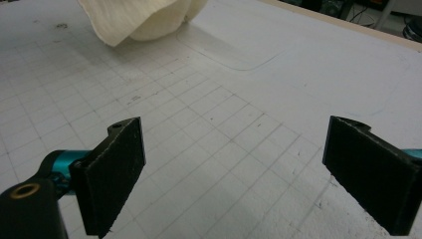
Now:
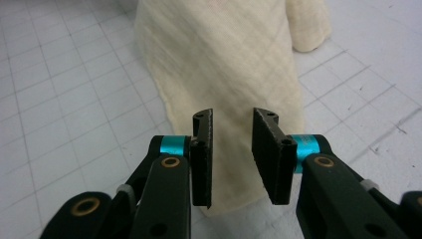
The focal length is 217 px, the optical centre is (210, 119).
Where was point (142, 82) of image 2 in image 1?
hidden
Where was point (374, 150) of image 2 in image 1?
[318, 205]
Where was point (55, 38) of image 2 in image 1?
[26, 143]
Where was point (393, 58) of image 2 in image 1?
[316, 125]
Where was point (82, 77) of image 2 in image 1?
hidden
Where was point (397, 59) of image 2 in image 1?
[318, 126]
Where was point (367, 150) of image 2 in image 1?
[313, 207]
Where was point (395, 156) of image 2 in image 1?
[334, 208]
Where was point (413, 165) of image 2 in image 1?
[347, 213]
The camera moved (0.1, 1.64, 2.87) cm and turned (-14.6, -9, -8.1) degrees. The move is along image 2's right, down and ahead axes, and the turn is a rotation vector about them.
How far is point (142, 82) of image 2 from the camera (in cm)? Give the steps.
Same point in image 1: hidden, so can't triangulate
Depth ≈ 14.7 cm
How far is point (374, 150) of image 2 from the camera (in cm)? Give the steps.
Same point in image 1: (318, 205)
Lens distortion: small
Corrected for the turn = (318, 205) rotated by (14.6, 9, 8.1) degrees = (344, 167)
Disparity in x = 344 - 374 = -30 px
Pixels from centre = 344 - 210 = 134 px
Depth = (focal length · move right - pixels from centre · move ahead) / disparity = (217 · 0.1 - 134 · 2.87) / (-30) = (21.7 - 384.58) / (-30) = -362.88 / (-30) = 12.1 cm
